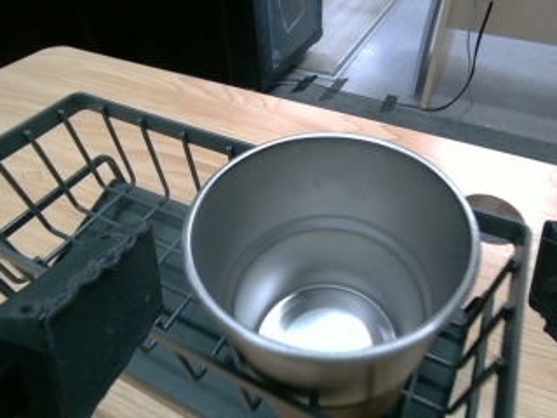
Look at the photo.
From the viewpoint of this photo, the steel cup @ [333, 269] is 0.158 m away.
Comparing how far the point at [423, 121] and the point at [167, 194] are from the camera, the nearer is the point at [167, 194].
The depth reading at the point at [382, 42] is 1.982 m.
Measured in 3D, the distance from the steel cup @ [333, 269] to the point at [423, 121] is 1.494 m.
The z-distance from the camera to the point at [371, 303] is 0.154 m.
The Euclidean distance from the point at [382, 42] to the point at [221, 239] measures 2.143 m.
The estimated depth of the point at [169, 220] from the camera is 0.232 m.
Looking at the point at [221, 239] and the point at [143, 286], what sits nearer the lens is the point at [143, 286].
